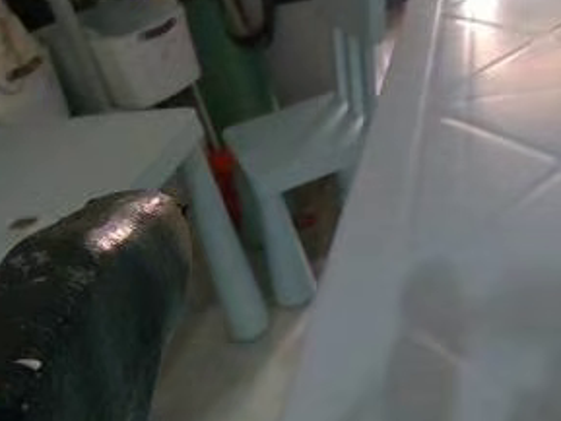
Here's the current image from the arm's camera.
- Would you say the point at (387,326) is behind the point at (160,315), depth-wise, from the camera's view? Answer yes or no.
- yes
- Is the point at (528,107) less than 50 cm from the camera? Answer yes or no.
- yes
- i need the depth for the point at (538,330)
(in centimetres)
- 22.3 cm
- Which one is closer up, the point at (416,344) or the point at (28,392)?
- the point at (28,392)
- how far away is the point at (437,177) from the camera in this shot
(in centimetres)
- 32.0 cm
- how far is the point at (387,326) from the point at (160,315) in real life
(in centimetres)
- 15.6 cm
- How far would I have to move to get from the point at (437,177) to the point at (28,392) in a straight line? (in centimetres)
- 26.9 cm
